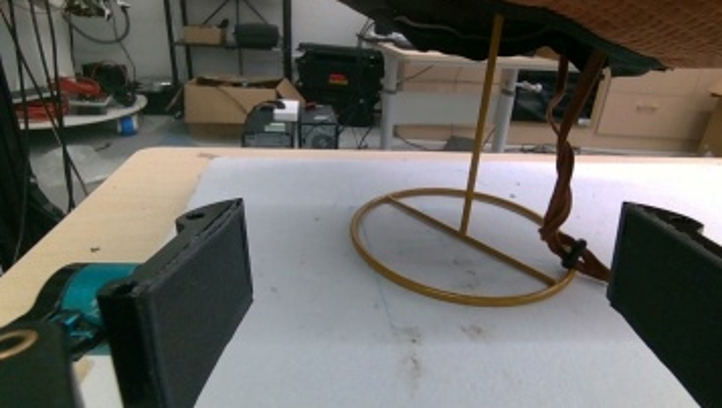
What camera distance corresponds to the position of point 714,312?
6.6 cm

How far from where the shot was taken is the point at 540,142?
2.898 meters

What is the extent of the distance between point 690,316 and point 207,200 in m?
0.349

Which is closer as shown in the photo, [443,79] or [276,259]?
[276,259]

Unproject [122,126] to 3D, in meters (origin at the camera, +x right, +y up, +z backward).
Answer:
(-1.363, 0.447, -2.587)

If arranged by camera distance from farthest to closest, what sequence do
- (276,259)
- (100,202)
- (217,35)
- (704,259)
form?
(217,35), (100,202), (276,259), (704,259)

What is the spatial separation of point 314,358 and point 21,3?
281.0cm

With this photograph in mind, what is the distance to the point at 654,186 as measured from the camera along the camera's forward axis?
1.440 ft

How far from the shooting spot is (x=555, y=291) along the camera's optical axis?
0.263 metres

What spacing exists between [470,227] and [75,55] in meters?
3.361

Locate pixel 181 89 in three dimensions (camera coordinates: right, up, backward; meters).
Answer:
(-1.167, 0.745, -2.920)

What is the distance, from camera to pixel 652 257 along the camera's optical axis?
8.2cm

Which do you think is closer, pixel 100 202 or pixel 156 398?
pixel 156 398

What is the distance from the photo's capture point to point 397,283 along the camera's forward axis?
0.269 metres

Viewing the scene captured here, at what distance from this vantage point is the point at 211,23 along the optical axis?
3129mm

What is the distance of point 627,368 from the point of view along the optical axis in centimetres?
20.9

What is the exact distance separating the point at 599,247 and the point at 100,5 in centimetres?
291.4

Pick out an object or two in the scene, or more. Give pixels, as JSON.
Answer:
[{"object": "brown chin cord", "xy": [563, 186]}]
